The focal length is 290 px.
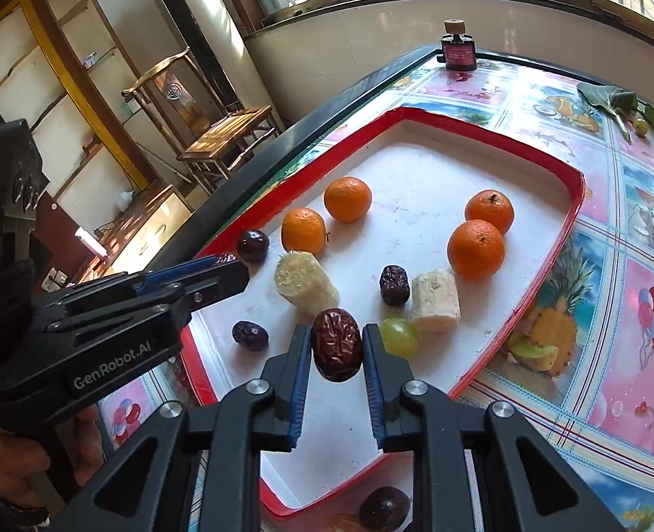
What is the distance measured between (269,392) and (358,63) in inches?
60.43

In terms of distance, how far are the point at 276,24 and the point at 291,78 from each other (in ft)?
1.251

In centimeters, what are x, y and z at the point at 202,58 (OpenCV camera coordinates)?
(-69.6, -113.5, 116.5)

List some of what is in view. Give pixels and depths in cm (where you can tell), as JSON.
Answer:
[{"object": "patterned tabletop", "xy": [641, 281]}, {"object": "green grape", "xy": [399, 337], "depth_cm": 13.5}]

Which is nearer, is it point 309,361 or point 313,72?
point 309,361

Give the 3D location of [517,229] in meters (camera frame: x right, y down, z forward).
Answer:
(0.129, -0.024, 0.163)

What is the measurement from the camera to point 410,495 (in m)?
0.105

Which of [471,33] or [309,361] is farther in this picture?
[471,33]

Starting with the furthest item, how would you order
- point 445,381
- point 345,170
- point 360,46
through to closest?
point 360,46, point 345,170, point 445,381

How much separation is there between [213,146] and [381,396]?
1.288 meters

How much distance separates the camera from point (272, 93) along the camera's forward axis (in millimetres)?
1665

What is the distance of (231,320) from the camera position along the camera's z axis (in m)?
0.202

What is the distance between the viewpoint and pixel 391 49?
101.0 centimetres

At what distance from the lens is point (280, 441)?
2.51 inches

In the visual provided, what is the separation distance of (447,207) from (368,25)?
50.91 inches

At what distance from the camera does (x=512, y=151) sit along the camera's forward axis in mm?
182

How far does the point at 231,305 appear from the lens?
0.211 metres

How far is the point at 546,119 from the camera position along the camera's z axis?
0.219m
